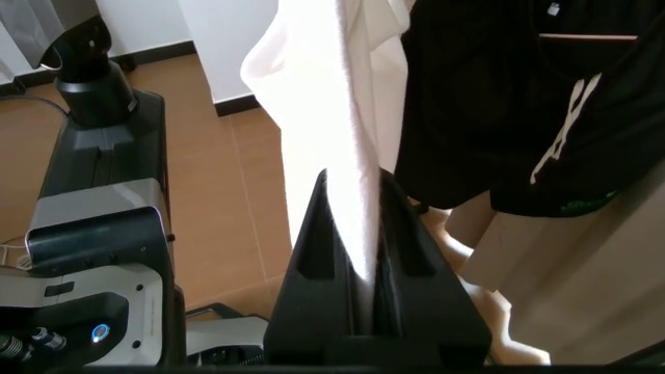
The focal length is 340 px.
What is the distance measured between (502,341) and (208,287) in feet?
3.367

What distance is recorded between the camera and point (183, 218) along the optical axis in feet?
4.651

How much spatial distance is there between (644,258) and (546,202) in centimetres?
22.8

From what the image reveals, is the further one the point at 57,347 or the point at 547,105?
the point at 547,105

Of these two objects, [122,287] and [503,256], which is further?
[503,256]

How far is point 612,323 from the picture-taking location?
29.02 inches

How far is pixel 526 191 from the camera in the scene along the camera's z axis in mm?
606

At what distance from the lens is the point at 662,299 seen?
2.032ft

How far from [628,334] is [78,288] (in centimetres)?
99.3

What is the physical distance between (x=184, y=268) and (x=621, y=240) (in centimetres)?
131.9

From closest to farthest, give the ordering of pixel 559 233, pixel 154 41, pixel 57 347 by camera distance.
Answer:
pixel 57 347 < pixel 559 233 < pixel 154 41

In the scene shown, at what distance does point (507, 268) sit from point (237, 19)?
1498 millimetres

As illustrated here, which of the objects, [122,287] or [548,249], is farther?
[548,249]

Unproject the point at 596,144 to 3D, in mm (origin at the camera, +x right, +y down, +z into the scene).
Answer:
(397, -66, 493)

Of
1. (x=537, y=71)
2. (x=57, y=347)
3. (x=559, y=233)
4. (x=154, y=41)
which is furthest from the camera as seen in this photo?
(x=154, y=41)

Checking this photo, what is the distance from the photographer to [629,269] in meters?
0.664

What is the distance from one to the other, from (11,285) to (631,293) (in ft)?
3.304

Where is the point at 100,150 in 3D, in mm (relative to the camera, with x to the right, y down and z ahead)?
(-318, -53, 452)

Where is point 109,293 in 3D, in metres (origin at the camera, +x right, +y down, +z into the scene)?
(-0.233, 0.110, 0.346)

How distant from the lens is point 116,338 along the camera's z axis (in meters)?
0.321

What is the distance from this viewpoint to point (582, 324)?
2.702 feet

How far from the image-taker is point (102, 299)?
1.132 ft

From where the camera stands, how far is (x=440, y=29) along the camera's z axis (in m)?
0.503
